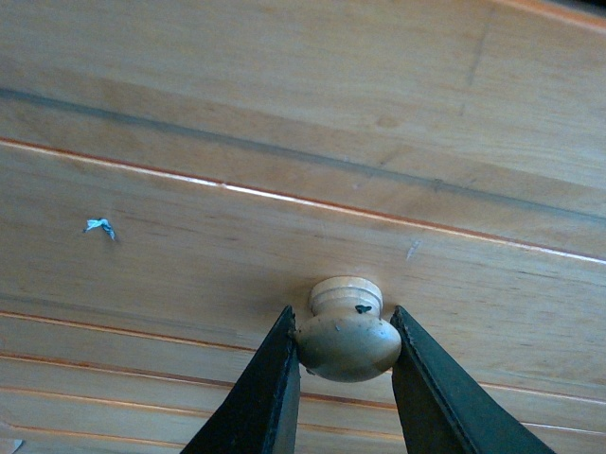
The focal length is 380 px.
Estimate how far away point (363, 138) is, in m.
0.07
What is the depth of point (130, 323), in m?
0.12
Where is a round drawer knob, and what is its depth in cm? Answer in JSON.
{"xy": [347, 345], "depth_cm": 7.9}
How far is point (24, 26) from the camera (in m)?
0.06
